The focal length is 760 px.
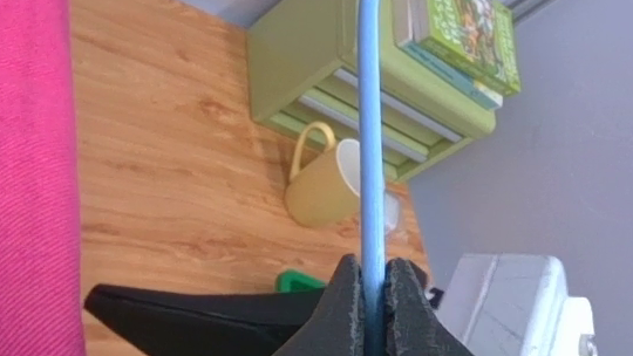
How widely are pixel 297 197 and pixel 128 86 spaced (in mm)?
230

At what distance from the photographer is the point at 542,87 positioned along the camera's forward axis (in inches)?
41.82

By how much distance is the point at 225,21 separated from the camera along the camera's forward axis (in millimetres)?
1009

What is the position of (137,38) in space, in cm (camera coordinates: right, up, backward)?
(-20.0, 15.8, -87.7)

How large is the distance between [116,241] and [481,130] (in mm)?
509

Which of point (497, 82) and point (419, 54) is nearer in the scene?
point (419, 54)

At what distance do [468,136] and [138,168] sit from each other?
1.485 ft

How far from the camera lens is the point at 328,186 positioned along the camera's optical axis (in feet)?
2.894

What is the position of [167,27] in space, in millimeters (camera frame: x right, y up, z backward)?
(-176, 180, -923)

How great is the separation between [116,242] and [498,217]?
562mm

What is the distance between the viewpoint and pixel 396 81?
90.6 cm

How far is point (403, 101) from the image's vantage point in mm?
948

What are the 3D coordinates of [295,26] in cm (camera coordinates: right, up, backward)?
(-2.4, 18.9, -94.9)

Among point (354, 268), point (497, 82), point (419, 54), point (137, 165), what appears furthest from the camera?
point (497, 82)

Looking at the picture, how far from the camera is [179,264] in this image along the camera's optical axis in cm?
77.2

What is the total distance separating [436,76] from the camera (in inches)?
36.74

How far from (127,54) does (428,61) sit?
34.9 cm

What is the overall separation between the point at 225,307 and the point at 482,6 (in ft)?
2.700

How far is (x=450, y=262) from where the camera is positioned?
1112 mm

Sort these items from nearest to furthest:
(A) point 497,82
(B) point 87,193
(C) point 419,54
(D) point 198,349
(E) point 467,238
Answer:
(D) point 198,349
(B) point 87,193
(C) point 419,54
(A) point 497,82
(E) point 467,238

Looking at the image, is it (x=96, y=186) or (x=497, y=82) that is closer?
(x=96, y=186)

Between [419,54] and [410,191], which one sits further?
[410,191]

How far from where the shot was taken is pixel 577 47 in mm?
1034
